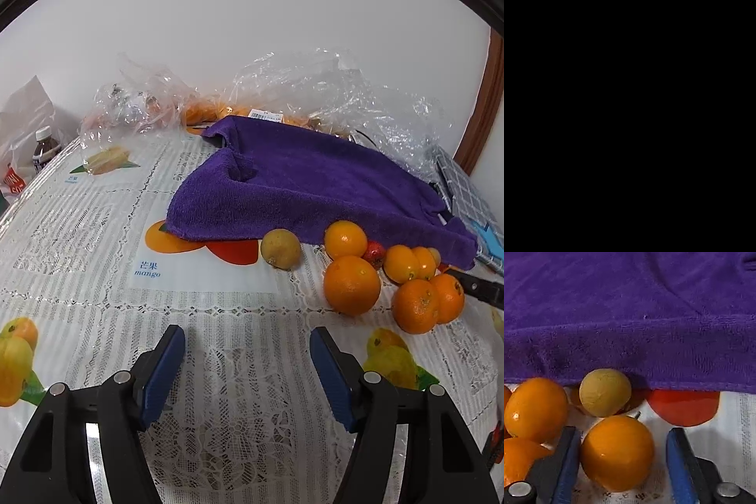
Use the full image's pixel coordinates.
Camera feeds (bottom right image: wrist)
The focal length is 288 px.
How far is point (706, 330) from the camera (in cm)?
12.1
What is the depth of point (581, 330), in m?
0.138
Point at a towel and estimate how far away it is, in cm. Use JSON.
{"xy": [630, 296], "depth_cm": 19.5}
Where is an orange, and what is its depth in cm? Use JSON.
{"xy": [616, 452], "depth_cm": 10.1}
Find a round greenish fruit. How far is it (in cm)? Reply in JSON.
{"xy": [604, 393], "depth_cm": 13.7}
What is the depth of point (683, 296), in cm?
18.0
